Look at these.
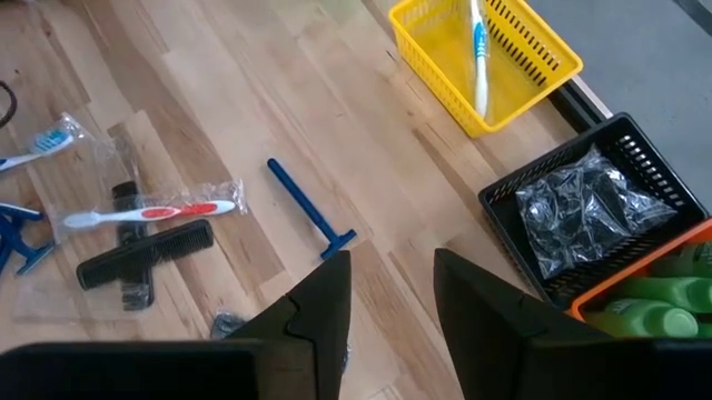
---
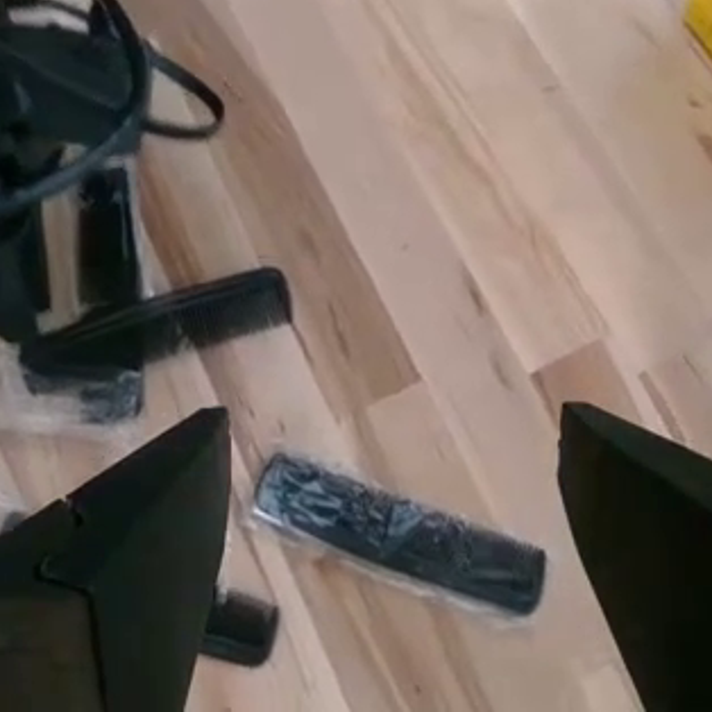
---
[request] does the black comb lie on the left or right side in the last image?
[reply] left
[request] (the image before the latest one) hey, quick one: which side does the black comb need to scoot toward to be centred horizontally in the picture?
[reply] right
